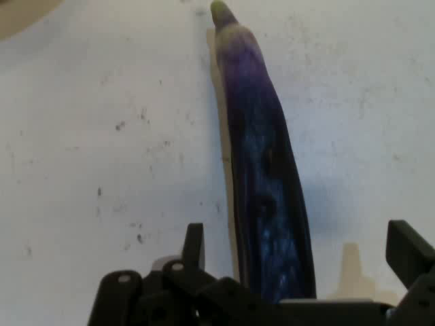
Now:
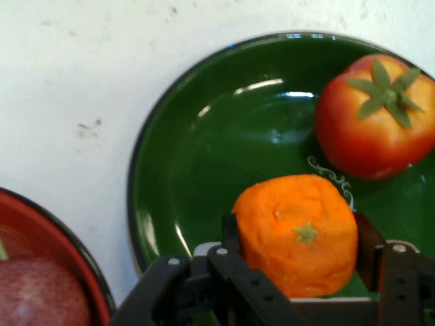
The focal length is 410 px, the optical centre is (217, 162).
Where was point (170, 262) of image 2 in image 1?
on the gripper
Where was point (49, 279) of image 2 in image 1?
out of view
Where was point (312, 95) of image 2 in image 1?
out of view
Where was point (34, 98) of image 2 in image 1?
out of view
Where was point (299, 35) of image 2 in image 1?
out of view
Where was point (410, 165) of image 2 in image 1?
out of view
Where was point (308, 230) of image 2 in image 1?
out of view
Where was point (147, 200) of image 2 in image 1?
out of view
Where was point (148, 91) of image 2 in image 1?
out of view
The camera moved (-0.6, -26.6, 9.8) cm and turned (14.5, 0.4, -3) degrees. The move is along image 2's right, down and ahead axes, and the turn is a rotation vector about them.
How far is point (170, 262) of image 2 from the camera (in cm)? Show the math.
Match in image 1: it moves with the camera, so can't triangulate
Depth by eye ~ 13.1 cm
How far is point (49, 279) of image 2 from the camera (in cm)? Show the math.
Match in image 1: out of view, so can't triangulate
Depth by eye ~ 21.3 cm
